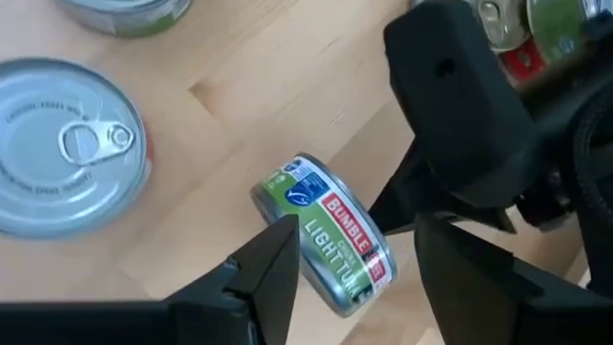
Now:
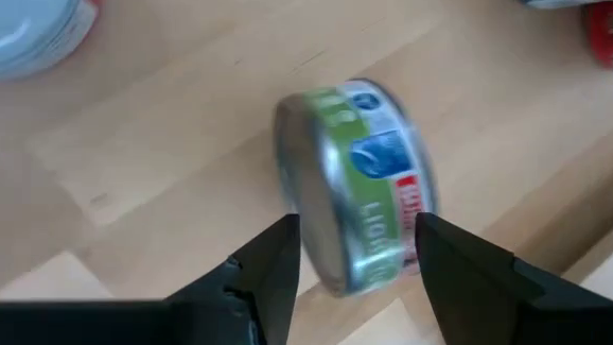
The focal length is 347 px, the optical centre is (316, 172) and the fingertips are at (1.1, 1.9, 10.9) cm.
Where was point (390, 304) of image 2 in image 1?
[422, 336]
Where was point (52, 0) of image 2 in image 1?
[130, 165]
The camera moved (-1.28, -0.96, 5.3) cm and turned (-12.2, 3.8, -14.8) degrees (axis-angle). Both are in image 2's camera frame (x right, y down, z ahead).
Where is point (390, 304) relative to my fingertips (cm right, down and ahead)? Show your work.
In image 1: (422, 336)
Lens distortion: small
Without the rotation = (422, 336) rotated by (12.2, -3.8, 14.8) degrees = (358, 268)
Parallax in y = 268 − 304 = -36 px
Pixels from centre = 268 − 172 = 96 px
Depth = (focal length × move down − pixels from centre × move ahead) / parallax = (347 × (-0.96) − 96 × 5.3) / (-36) = (-333.12 − 508.8) / (-36) = -841.92 / (-36) = 23.4 cm
Right of the camera = (x − centre x) × depth / focal length = (390 − 316) × 23.4 / 347 = 5.0 cm
Down from the camera = (y − centre y) × depth / focal length = (304 − 172) × 23.4 / 347 = 8.9 cm
From the fingertips = (right, down, depth) − fingertips = (5.0, 8.9, 23.4) − (1.1, 1.9, 10.9) = (3.9, 7.0, 12.5) cm
Would closing now pinch that exact spot? no
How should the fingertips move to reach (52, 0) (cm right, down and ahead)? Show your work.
In image 1: (130, 165)
Lens distortion: small
Without the rotation = (130, 165) rotated by (12.2, -3.8, 14.8) degrees = (109, 33)
Parallax in x = 109 − 52 = 57 px
Pixels from centre = 109 − 316 = -207 px
Depth = (focal length × move right − pixels from centre × move ahead) / parallax = (347 × (-1.28) − (-207) × 5.3) / 57 = (-444.16 − (-1097.1)) / 57 = 652.94 / 57 = 11.5 cm
Right of the camera = (x − centre x) × depth / focal length = (52 − 316) × 11.5 / 347 = -8.7 cm
Down from the camera = (y − centre y) × depth / focal length = (0 − 172) × 11.5 / 347 = -5.7 cm
From the fingertips = (right, down, depth) − fingertips = (-8.7, -5.7, 11.5) − (1.1, 1.9, 10.9) = (-9.8, -7.6, 0.6) cm
Would closing now pinch that exact spot? no
